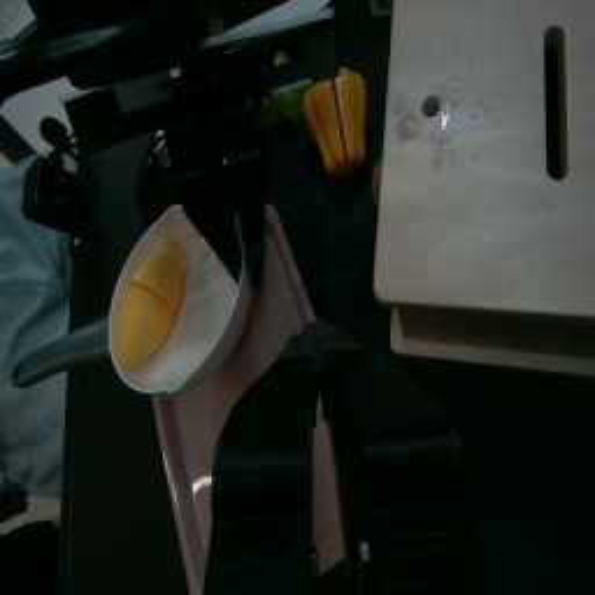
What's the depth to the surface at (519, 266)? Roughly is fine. ~6 inches.
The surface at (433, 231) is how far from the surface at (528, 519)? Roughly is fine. ~6 inches.
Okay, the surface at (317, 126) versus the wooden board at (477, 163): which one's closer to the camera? The wooden board at (477, 163).
